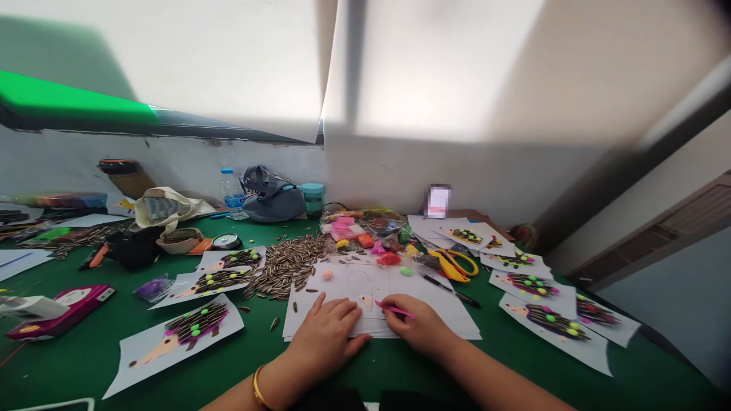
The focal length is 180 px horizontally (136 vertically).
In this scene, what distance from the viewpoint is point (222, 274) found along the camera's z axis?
0.42 meters

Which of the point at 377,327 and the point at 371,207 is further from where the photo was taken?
the point at 371,207

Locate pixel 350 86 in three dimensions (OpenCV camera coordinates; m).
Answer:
(-0.020, -0.416, 0.468)

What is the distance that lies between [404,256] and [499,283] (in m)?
0.23

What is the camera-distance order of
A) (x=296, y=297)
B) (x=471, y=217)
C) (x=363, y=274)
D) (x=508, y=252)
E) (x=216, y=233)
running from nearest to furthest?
(x=296, y=297) < (x=363, y=274) < (x=508, y=252) < (x=216, y=233) < (x=471, y=217)

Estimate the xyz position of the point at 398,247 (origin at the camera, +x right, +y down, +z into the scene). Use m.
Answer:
(0.112, 0.143, 0.504)

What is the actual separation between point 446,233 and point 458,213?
0.631 ft

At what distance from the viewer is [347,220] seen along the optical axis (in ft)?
2.11

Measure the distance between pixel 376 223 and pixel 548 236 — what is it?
2.590ft

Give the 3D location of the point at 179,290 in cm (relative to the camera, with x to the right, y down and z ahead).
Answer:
(-37.6, 23.0, 38.3)

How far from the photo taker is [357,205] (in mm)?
725

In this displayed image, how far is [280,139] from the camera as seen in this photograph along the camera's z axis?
1.844 ft

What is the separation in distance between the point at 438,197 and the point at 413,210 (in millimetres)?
122

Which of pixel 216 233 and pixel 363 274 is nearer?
pixel 363 274

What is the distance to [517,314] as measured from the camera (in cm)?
36.9

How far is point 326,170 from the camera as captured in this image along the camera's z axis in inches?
25.21

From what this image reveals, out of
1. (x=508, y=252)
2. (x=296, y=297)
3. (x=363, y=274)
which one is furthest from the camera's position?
(x=508, y=252)

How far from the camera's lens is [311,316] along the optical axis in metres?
0.31

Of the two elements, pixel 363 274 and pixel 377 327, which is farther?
pixel 363 274

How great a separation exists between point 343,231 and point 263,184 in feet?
1.13

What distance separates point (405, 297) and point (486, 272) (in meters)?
0.29

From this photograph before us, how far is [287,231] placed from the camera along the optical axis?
59.0cm

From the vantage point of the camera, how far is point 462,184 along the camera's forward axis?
68.7cm
